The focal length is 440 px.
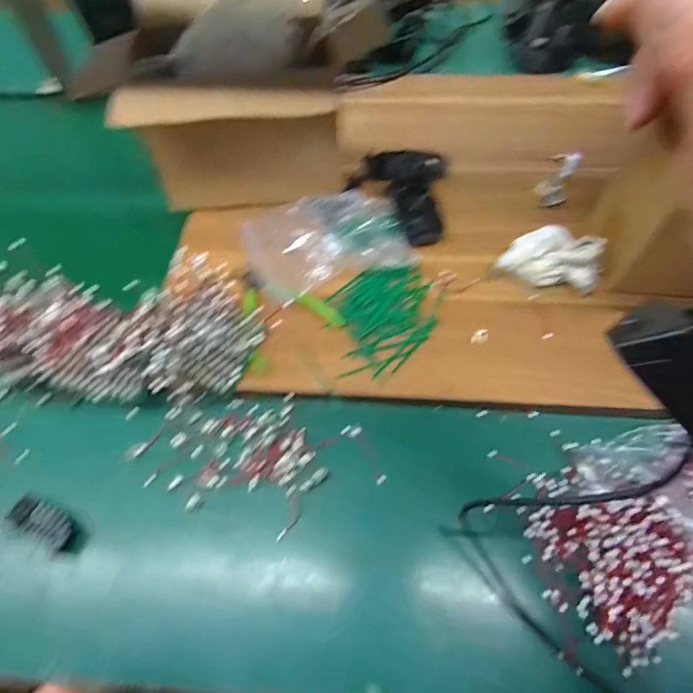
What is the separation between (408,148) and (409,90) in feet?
0.486

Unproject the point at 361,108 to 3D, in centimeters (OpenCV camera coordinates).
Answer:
(2.3, -36.0, 67.1)

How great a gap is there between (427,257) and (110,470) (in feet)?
1.375

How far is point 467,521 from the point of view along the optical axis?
1.409ft

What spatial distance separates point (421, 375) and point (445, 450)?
8.2 cm

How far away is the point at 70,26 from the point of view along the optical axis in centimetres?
79.8

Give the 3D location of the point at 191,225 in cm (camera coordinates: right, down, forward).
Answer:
(-21.2, -16.6, 60.5)

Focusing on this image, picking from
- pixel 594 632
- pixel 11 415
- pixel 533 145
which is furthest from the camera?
pixel 533 145

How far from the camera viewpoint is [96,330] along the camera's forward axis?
409 mm

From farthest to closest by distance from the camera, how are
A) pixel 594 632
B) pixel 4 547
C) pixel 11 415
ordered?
pixel 11 415, pixel 4 547, pixel 594 632

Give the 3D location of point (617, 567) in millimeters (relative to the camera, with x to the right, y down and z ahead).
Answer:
(229, 187, 375)

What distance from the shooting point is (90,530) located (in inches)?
16.64

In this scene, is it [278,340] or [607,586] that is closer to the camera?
[607,586]

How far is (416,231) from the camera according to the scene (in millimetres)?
539

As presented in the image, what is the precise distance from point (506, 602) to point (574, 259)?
347 mm

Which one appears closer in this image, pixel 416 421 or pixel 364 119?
pixel 416 421

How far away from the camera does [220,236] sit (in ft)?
2.020

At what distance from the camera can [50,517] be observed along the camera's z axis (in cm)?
41.0

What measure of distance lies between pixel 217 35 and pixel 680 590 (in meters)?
0.673

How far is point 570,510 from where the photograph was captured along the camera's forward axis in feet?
1.340

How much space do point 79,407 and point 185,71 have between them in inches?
14.86

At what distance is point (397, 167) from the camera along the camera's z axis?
634mm
